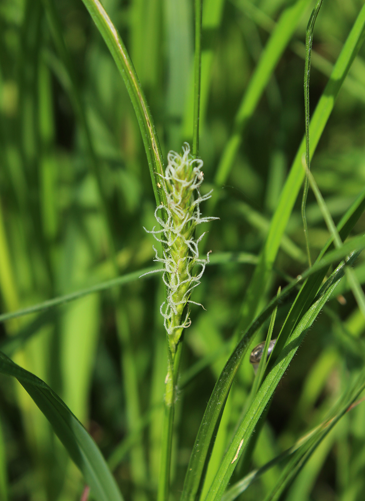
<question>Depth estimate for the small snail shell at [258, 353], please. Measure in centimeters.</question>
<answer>About 7.5 centimeters.</answer>
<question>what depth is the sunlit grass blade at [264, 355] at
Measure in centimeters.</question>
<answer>7.1 centimeters from the camera.</answer>
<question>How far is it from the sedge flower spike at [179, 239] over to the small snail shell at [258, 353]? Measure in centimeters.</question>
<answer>Around 2.1 centimeters, point to point.</answer>
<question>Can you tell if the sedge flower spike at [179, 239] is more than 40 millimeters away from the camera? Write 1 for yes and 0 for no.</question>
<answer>1</answer>
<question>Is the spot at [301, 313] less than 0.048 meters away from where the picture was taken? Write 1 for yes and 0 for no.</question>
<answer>0</answer>
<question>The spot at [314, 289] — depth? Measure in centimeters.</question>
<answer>I'd estimate 7.0 centimeters.</answer>
